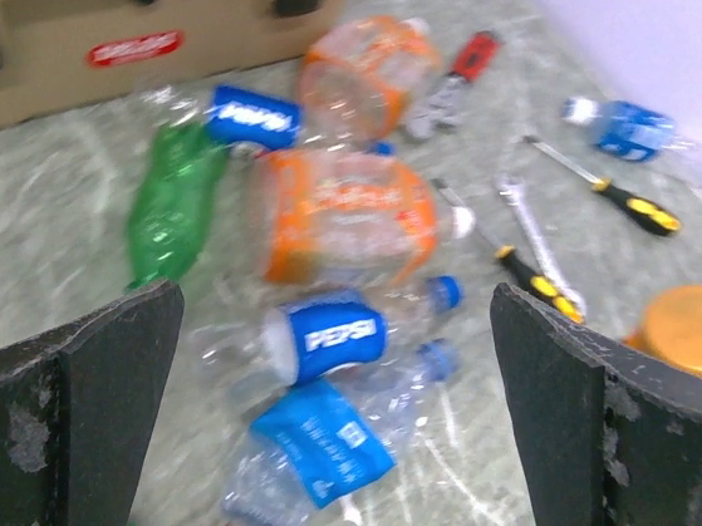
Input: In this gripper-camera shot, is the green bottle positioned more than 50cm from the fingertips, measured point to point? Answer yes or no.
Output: No.
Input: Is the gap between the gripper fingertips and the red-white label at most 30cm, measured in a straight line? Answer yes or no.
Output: No.
